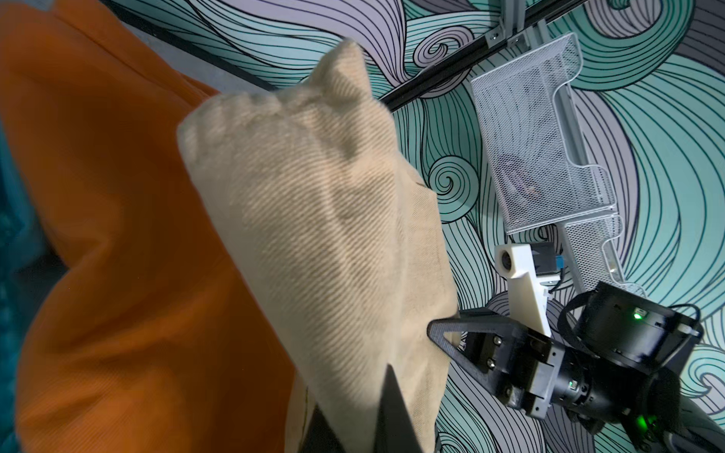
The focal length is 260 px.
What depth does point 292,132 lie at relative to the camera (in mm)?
69

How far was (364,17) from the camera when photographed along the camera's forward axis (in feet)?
1.281

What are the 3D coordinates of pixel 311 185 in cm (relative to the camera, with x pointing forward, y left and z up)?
(6.5, 1.3, 1.0)

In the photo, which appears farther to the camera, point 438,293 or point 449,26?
point 449,26

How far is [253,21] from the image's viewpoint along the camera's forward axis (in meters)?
0.341

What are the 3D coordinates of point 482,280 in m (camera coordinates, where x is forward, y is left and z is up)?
(0.573, -0.268, -0.113)

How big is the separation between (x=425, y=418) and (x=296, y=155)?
239mm

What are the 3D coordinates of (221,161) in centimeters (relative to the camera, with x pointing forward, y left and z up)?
(6.6, 3.6, 1.6)

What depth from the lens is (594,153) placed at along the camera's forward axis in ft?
1.536

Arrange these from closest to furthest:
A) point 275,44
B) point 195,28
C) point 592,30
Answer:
point 195,28 → point 275,44 → point 592,30

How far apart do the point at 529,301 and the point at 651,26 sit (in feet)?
1.669

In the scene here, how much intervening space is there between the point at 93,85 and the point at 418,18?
453mm

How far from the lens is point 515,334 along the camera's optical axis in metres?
0.251

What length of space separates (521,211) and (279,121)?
488mm

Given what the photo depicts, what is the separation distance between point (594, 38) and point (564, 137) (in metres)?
0.186

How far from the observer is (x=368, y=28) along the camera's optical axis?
1.346 ft

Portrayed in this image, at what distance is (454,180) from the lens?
58.9cm

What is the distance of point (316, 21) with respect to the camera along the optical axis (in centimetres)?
37.1

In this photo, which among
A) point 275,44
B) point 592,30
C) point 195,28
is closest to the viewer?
point 195,28

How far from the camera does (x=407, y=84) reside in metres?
0.574

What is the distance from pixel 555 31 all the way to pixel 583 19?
4.1 centimetres

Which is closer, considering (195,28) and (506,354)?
(506,354)
